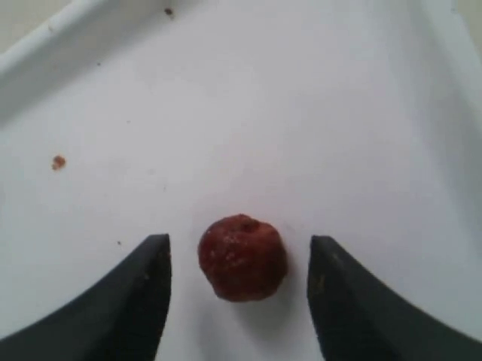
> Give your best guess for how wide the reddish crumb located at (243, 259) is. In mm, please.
28 millimeters
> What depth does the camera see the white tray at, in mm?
121 millimeters
